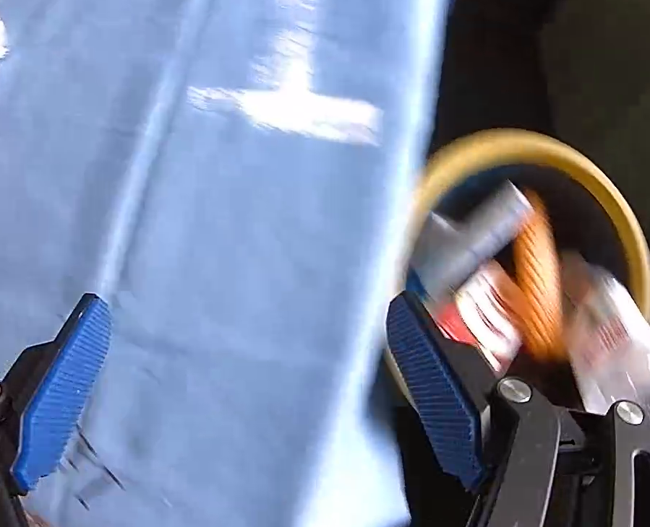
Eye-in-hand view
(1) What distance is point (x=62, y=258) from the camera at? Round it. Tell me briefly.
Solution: 24 centimeters or so.
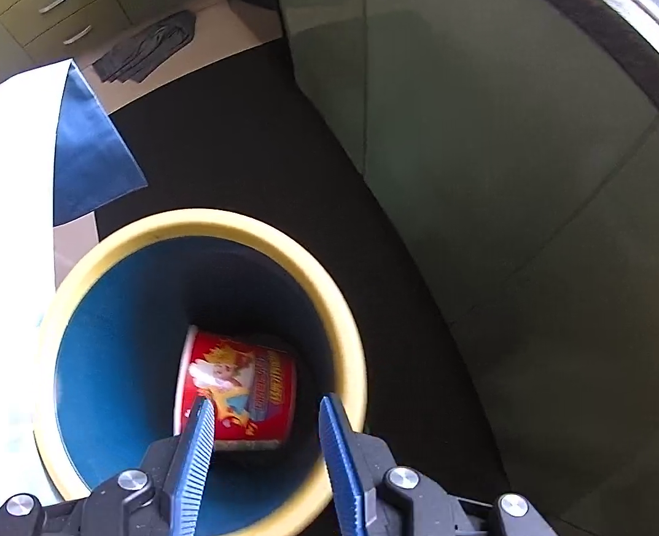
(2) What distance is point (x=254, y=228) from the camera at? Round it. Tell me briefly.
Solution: 23 centimeters or so.
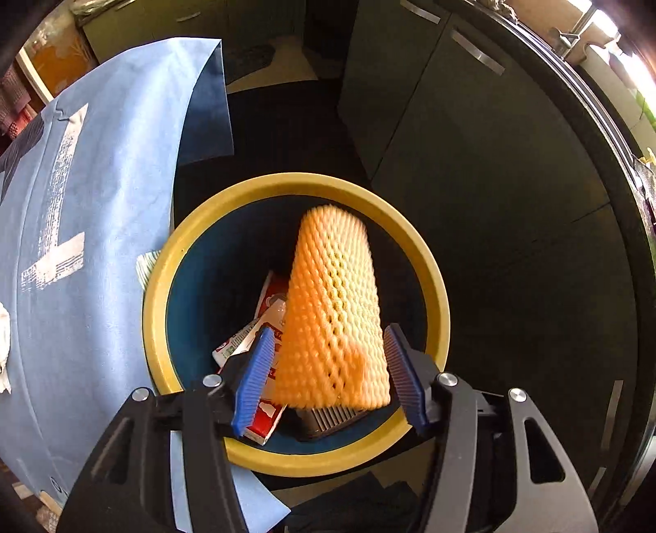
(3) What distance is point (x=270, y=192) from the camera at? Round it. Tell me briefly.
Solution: 19 centimeters or so.
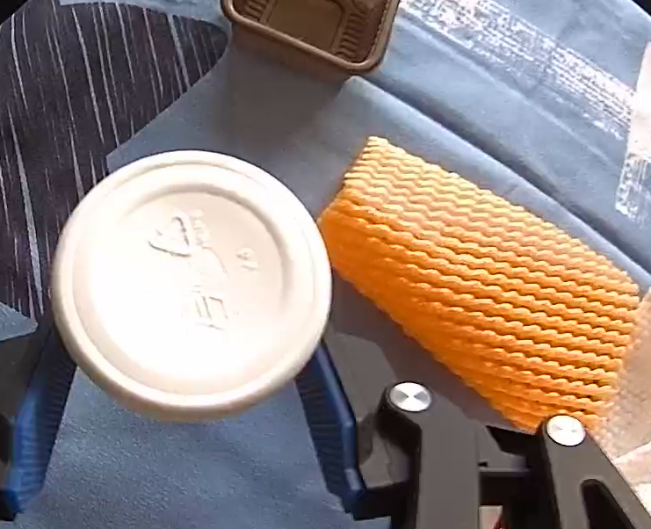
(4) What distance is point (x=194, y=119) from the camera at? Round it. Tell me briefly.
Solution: 21 centimeters or so.
